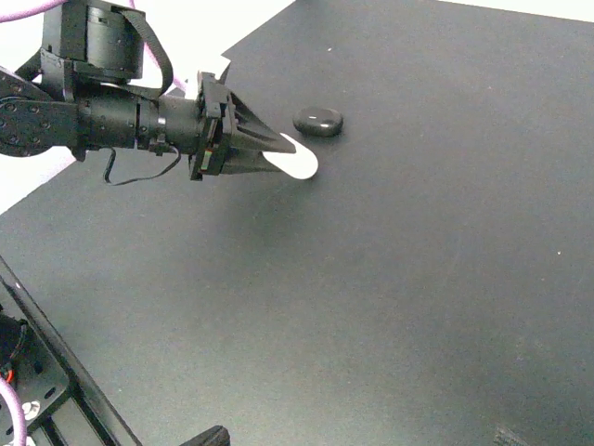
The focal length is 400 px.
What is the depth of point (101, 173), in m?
0.552
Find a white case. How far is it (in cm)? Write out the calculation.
Location: (301, 163)
Edges: (283, 171), (301, 144)
Size in pixels = sqrt((301 - 283)^2 + (171 - 144)^2) = 32 px
Real size ≈ 3.8 cm
Depth = focal length * real size / size in pixels = 400 * 3.8 / 32 = 47.5 cm
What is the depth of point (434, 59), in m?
0.566
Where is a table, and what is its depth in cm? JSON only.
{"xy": [519, 232], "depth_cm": 36.9}
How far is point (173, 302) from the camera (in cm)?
39.5
